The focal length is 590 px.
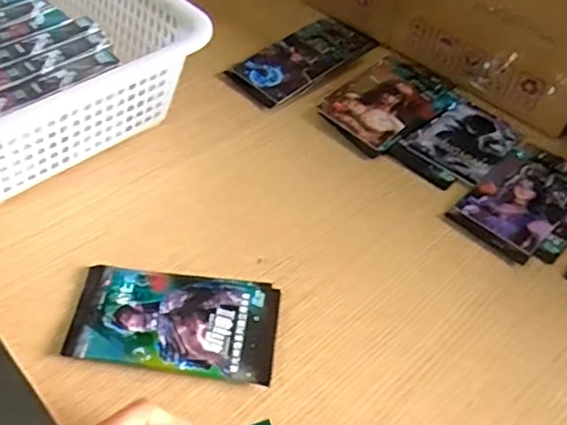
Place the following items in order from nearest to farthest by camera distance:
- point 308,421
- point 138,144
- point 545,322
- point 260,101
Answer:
point 308,421, point 545,322, point 138,144, point 260,101

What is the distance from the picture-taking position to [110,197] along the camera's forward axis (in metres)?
0.49

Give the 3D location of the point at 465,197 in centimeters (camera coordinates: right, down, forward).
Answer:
(15.6, -1.3, 52.0)

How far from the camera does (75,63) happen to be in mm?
472

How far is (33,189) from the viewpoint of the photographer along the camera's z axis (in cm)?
48.3

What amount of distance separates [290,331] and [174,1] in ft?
0.99

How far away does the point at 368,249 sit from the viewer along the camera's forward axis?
0.48 m

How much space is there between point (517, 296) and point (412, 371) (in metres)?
0.11

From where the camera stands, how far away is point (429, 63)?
0.63 meters

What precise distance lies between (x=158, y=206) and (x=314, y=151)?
15.3 centimetres

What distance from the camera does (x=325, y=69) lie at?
1.997 feet

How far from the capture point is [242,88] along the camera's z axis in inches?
23.61

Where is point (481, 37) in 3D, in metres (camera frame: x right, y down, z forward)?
(0.192, -0.170, 0.580)

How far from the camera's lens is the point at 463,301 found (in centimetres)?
45.6

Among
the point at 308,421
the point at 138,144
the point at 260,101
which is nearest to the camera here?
the point at 308,421

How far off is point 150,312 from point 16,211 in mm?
156

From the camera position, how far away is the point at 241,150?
0.53 m

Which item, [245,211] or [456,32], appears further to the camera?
[456,32]

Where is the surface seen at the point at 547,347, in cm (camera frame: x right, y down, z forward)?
(18.8, 9.6, 43.8)

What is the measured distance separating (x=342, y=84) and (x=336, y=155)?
0.10m

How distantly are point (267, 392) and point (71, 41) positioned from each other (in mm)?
327

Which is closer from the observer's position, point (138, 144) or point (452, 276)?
point (452, 276)

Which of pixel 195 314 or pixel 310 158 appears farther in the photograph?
pixel 310 158
